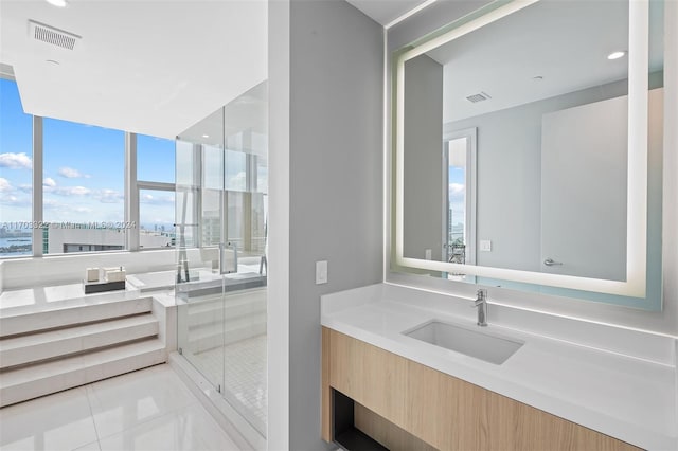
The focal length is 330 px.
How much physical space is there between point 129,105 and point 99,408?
2523 millimetres

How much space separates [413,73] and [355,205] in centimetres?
83

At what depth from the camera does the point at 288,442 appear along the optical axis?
5.10 ft

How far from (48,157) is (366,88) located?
5147mm

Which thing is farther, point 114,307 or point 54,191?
point 54,191

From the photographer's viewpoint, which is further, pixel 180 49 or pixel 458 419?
pixel 180 49

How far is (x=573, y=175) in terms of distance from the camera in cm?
135

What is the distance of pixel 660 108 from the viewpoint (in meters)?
1.11

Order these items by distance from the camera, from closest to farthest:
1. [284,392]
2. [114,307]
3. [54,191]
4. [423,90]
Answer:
[284,392] < [423,90] < [114,307] < [54,191]

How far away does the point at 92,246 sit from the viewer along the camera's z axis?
17.0ft

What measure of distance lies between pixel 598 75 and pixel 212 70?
2251mm

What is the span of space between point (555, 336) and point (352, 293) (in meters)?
0.94

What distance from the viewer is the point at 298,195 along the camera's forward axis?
1555mm

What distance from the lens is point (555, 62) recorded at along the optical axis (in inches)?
55.0

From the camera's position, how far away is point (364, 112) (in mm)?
1868

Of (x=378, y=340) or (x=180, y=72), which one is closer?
(x=378, y=340)

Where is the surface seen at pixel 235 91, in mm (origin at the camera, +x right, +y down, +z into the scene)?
(-808, -1048, 2566)

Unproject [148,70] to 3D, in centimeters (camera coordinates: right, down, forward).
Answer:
(-137, -112, 236)

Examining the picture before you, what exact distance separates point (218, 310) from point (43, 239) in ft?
13.0

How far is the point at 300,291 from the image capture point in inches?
62.2

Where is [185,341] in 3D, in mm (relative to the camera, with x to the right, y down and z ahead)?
(-1407, 1066, 3016)

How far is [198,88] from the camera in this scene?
2.60m

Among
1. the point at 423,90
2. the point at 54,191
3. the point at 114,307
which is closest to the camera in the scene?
the point at 423,90
